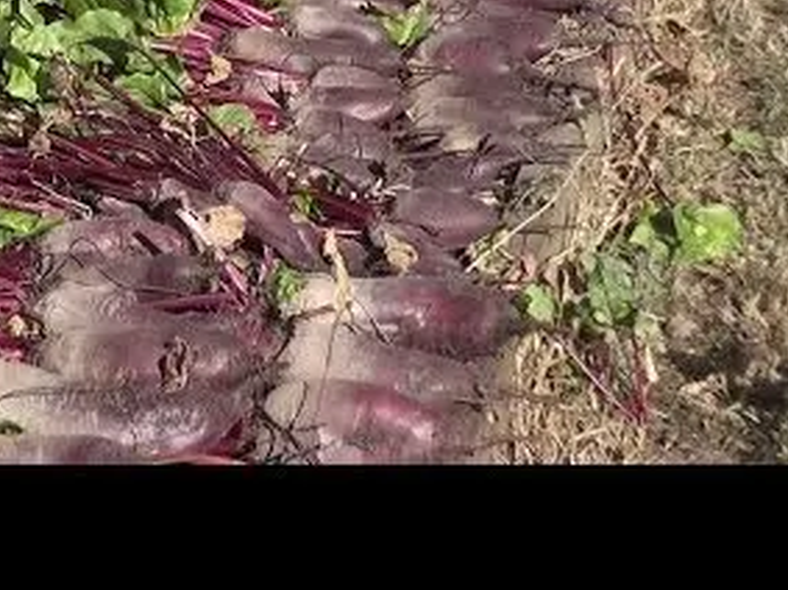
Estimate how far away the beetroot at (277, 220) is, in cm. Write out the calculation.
Endpoints: (229, 181), (320, 270)
Actual size ~ 29.4 cm
Size in pixels = sqrt((320 - 229)**2 + (270 - 181)**2) = 127 px
Focal length ~ 1760 px
Depth = focal length * actual size / size in pixels = 1760 * 29.4 / 127 = 407.4 cm
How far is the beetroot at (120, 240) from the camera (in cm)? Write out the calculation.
Endpoints: (37, 247), (183, 240)
Actual size ~ 32.6 cm
Size in pixels = sqrt((183 - 37)**2 + (247 - 240)**2) = 146 px
Depth = focal length * actual size / size in pixels = 1760 * 32.6 / 146 = 393.0 cm
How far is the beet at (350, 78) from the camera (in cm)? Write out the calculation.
Endpoints: (311, 79), (399, 80)
Actual size ~ 23.9 cm
Size in pixels = sqrt((399 - 311)**2 + (80 - 79)**2) = 88 px
Depth = focal length * actual size / size in pixels = 1760 * 23.9 / 88 = 478.0 cm
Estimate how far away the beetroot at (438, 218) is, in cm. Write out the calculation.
Endpoints: (394, 198), (493, 232)
Actual size ~ 25.5 cm
Size in pixels = sqrt((493 - 394)**2 + (232 - 198)**2) = 105 px
Depth = focal length * actual size / size in pixels = 1760 * 25.5 / 105 = 427.4 cm
